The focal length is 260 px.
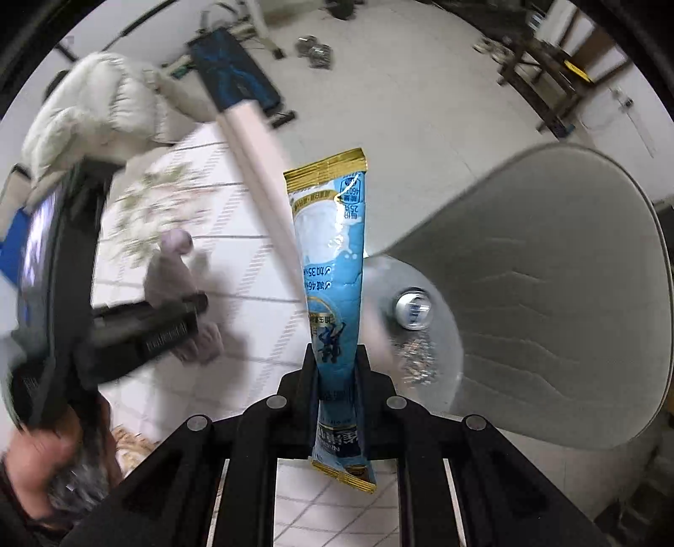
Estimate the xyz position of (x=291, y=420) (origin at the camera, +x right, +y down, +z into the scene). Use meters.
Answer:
(-0.013, 0.041, 0.071)

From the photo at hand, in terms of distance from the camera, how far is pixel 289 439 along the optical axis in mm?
64

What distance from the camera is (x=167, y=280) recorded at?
17.4cm

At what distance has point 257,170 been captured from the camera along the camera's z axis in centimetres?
24.7

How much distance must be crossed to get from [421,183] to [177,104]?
3.097 feet

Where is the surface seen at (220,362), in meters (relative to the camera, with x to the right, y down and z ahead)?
(-0.118, 0.078, 0.239)

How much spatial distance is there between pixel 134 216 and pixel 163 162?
8.2cm

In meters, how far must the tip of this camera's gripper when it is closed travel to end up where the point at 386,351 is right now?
0.110

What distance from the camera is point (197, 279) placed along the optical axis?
245mm

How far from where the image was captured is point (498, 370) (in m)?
0.331

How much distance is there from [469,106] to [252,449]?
1.523 m

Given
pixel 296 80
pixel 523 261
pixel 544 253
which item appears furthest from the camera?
pixel 296 80

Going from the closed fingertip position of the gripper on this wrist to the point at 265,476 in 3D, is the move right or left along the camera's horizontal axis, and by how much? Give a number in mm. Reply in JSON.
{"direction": "left", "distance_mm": 17}

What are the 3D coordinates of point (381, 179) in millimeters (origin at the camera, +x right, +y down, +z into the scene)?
(185, -427, 965)

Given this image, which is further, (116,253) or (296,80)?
(296,80)

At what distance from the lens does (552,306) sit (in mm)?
218

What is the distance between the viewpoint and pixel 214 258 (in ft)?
0.805

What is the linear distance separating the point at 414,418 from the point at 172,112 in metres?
0.874

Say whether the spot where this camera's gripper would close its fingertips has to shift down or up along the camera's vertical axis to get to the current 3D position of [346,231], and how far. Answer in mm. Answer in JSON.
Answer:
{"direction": "up", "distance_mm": 55}

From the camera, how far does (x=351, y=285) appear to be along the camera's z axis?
9.3cm

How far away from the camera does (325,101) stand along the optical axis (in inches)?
39.51

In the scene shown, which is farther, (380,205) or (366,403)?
(380,205)

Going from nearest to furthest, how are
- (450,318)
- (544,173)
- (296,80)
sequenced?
(544,173) < (450,318) < (296,80)

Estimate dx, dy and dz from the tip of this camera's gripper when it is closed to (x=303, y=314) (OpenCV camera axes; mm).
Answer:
(-30, -10, 108)

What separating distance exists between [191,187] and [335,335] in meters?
0.264

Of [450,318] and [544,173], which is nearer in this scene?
[544,173]

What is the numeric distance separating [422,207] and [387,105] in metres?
0.550
